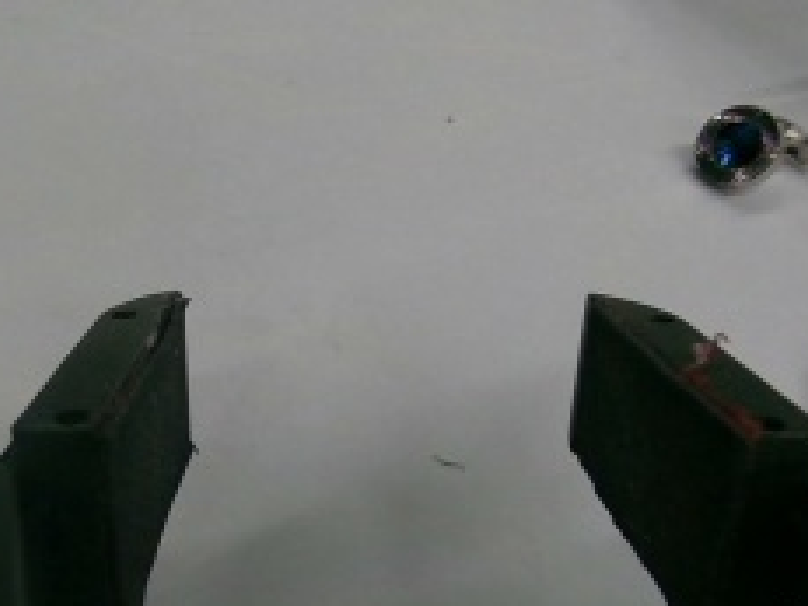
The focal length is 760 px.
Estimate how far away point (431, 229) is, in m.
0.165
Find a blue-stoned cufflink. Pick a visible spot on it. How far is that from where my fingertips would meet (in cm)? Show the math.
Where the fingertips would meet: pixel (376, 359), depth ≈ 11.4 cm
Blue-stoned cufflink: pixel (750, 141), depth ≈ 17.1 cm
Ahead = object depth - fingertip depth = 17.1 - 11.4 = 5.7 cm
Right of the fingertips ≈ 9.0 cm
Down from the fingertips ≈ -4.5 cm
Distance = √(ahead² + right² + down²) = √(5.7² + 9.0² + (-4.5)²) = 11.6 cm
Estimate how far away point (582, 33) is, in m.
0.217
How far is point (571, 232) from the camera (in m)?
0.166
